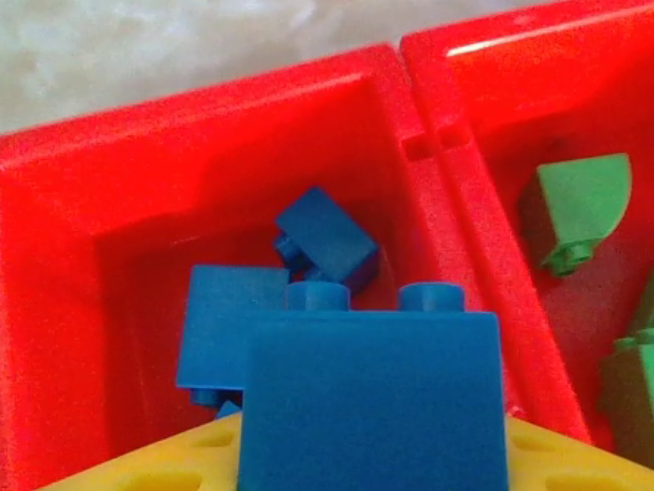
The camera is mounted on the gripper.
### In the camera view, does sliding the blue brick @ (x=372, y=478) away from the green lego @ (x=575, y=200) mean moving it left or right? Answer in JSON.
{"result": "left"}

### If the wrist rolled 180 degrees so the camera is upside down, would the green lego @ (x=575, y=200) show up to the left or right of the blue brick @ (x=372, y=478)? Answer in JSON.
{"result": "left"}

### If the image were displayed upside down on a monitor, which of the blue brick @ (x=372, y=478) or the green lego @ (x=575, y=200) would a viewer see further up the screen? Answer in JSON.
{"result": "the blue brick"}

